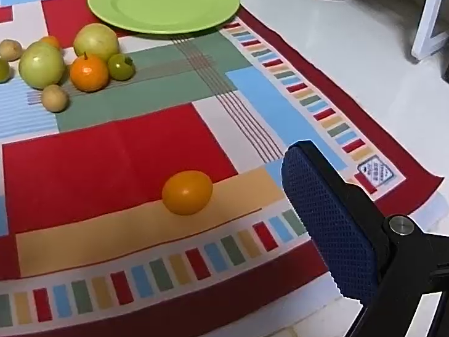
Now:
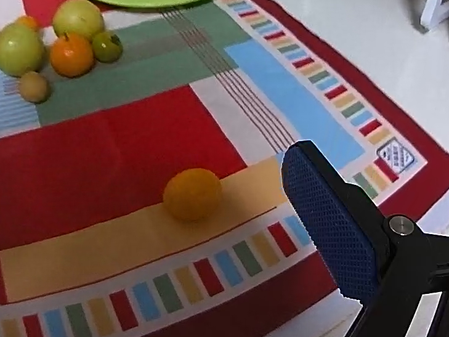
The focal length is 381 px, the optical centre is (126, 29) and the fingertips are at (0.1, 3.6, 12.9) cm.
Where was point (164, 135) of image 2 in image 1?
[167, 144]
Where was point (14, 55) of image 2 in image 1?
[38, 70]
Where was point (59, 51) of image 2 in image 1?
[78, 68]
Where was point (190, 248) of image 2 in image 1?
[183, 239]
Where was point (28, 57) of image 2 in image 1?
[51, 73]
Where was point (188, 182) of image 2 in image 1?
[183, 183]
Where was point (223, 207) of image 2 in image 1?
[214, 206]
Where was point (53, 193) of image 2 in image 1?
[66, 188]
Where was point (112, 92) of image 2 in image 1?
[124, 106]
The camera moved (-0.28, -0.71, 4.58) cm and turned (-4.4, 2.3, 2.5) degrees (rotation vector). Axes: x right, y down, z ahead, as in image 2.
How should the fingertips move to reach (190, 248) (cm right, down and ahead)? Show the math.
Match in image 1: (183, 239)
Lens distortion: noticeable, but triangulation still works here
Corrected for the turn = (183, 239) rotated by (4.4, -2.3, -2.5) degrees = (174, 199)
Disparity in y = 199 - 248 = -49 px
Pixels from centre = 199 - 29 = 170 px
Depth = (focal length · move down - pixels from centre · move ahead) / disparity = (381 · (-0.71) - 170 · 4.58) / (-49) = (-270.51 - 778.6) / (-49) = -1049.11 / (-49) = 21.4 cm
Right of the camera ≈ 4.1 cm
Down from the camera ≈ 14.1 cm
From the fingertips = (right, down, depth) - fingertips = (4.1, 14.1, 21.4) - (0.1, 3.6, 12.9) = (4.0, 10.5, 8.5) cm
Would the fingertips close on that exact spot? no
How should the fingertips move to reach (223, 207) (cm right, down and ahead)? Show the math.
Match in image 1: (214, 206)
Lens distortion: noticeable, but triangulation still works here
Corrected for the turn = (214, 206) rotated by (4.4, -2.3, -2.5) degrees = (202, 167)
Disparity in y = 167 - 207 = -40 px
Pixels from centre = 167 - 29 = 138 px
Depth = (focal length · move down - pixels from centre · move ahead) / disparity = (381 · (-0.71) - 138 · 4.58) / (-40) = (-270.51 - 632.04) / (-40) = -902.55 / (-40) = 22.6 cm
Right of the camera ≈ 6.4 cm
Down from the camera ≈ 11.7 cm
From the fingertips = (right, down, depth) - fingertips = (6.4, 11.7, 22.6) - (0.1, 3.6, 12.9) = (6.3, 8.1, 9.7) cm
Would the fingertips close on that exact spot? no
